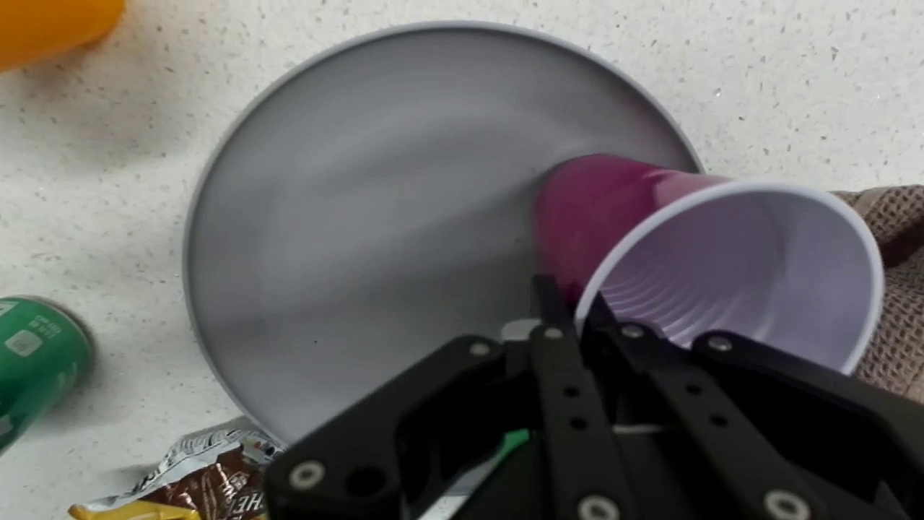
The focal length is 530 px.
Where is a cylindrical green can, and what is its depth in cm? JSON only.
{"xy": [46, 345], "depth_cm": 25.0}
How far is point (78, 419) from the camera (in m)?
0.30
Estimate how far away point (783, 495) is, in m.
0.07
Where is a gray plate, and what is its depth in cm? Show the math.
Location: (361, 240)
Edge pixels: (201, 342), (597, 58)
Span in pixels = sqrt((597 - 201)^2 + (342 - 58)^2) = 487 px
Physical span: about 23.4 cm
Depth = focal length * physical span / span in pixels = 530 * 23.4 / 487 = 25.5 cm
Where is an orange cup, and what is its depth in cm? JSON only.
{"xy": [46, 26], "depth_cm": 16.4}
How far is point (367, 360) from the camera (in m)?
0.29
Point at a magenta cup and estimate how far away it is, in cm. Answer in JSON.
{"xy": [797, 286], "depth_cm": 17.0}
